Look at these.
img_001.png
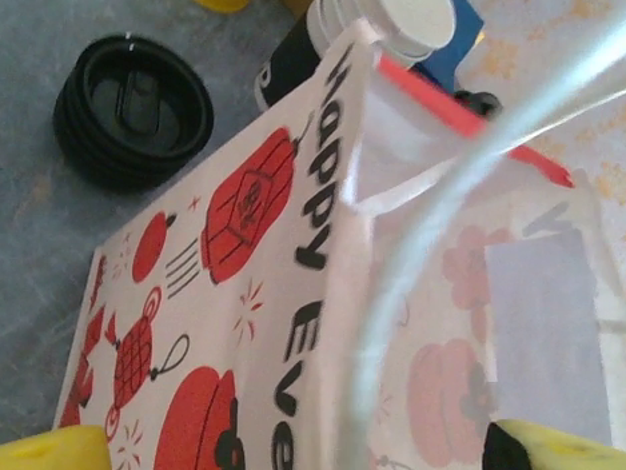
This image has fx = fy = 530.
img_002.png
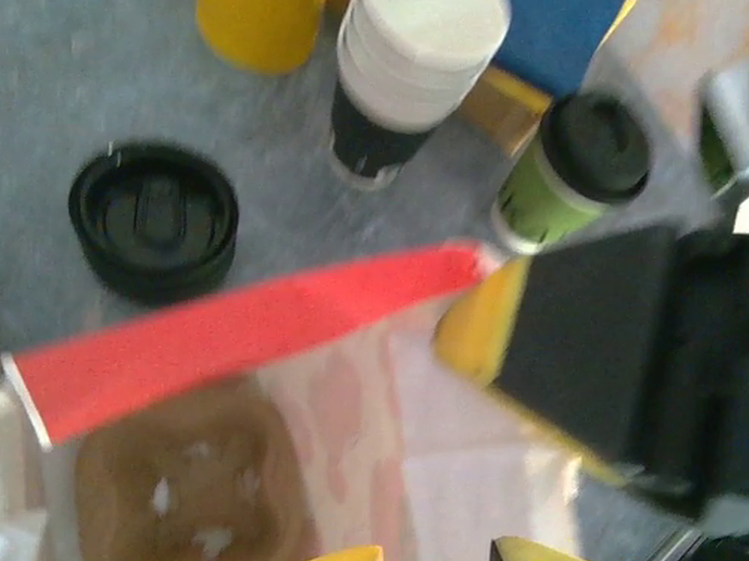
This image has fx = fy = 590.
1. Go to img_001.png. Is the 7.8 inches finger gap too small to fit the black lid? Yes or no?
no
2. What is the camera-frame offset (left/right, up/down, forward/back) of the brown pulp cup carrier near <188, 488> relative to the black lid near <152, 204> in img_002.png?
1.1 inches to the right, 6.6 inches down, 0.7 inches back
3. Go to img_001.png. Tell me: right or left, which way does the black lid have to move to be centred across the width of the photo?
right
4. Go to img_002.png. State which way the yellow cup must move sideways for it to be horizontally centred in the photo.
right
